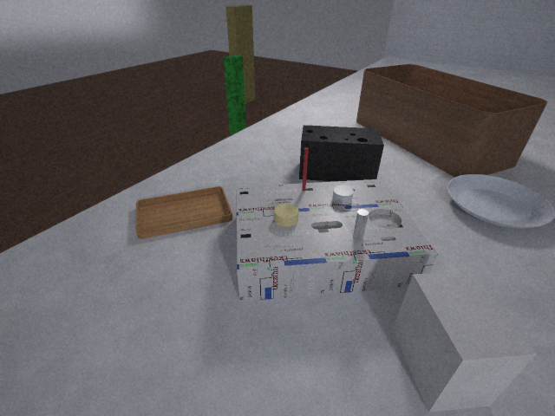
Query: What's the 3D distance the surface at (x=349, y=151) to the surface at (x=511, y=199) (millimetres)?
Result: 255
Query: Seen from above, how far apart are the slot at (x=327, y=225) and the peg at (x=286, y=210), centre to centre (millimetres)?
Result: 47
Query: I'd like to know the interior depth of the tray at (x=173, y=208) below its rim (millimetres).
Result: 8
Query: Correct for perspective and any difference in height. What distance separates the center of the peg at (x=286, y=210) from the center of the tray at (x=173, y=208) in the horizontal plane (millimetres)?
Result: 160
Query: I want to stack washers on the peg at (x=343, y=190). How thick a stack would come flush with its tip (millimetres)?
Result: 13
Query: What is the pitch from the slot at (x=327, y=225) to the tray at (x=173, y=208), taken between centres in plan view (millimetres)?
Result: 206
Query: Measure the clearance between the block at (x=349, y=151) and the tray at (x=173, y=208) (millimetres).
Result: 128
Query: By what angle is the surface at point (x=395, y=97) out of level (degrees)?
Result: 90
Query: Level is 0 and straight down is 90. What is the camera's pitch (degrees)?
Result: 36
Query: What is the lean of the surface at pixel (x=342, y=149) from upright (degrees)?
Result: 0
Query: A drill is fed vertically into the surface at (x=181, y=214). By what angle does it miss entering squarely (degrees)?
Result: 0
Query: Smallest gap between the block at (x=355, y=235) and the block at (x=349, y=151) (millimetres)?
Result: 66
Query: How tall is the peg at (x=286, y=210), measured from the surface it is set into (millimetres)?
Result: 12
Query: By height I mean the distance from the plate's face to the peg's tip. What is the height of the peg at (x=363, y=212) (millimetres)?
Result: 33
